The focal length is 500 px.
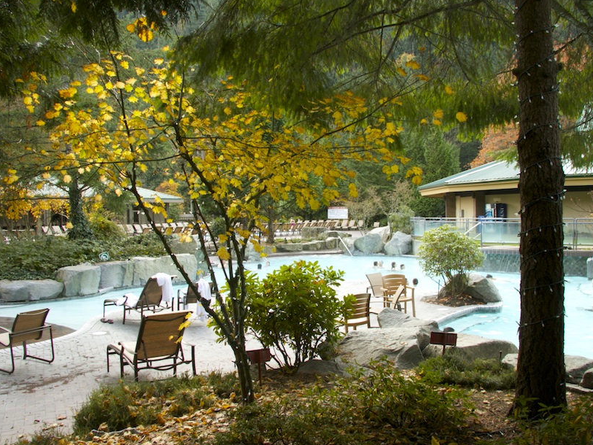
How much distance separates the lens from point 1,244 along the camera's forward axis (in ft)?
48.4

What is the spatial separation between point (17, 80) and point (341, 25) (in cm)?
292

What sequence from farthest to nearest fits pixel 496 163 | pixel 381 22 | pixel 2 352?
1. pixel 496 163
2. pixel 2 352
3. pixel 381 22

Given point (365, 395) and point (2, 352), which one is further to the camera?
point (2, 352)

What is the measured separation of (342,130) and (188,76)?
5.86 feet

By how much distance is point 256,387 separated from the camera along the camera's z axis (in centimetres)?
512

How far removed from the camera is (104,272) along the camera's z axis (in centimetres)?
1434

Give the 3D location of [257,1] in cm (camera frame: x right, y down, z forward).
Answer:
(-33, -191, 438)

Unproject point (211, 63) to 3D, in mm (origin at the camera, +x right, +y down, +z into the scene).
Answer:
(-705, -1314, 4203)

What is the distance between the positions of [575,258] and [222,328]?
52.5ft

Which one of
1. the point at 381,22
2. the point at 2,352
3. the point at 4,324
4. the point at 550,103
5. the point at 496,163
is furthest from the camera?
the point at 496,163

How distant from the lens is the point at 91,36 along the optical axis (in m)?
3.81

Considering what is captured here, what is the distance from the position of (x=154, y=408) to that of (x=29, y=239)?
1340cm

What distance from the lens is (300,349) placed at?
578 cm

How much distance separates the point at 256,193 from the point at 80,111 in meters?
1.57

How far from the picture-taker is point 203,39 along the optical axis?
4.22 metres

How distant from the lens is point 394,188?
35250 millimetres

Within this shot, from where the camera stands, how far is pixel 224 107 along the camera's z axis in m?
4.79

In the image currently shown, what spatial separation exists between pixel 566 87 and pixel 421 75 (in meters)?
2.24

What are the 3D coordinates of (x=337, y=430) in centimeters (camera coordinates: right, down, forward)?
(26, 131, 316)

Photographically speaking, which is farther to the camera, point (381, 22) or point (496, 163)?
point (496, 163)

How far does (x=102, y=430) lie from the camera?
428 cm

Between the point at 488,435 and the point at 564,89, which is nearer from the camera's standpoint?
the point at 488,435
